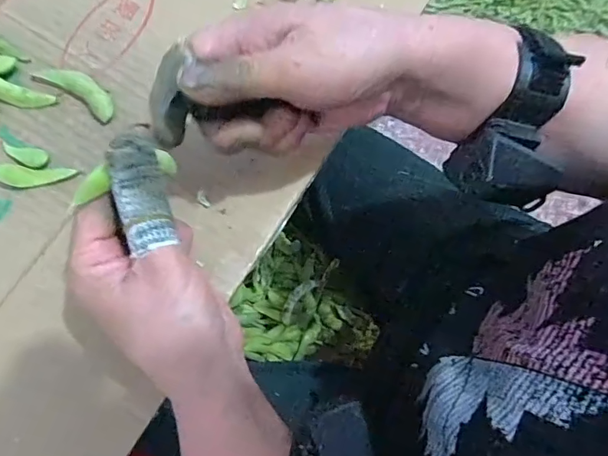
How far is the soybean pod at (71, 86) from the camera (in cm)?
31.8
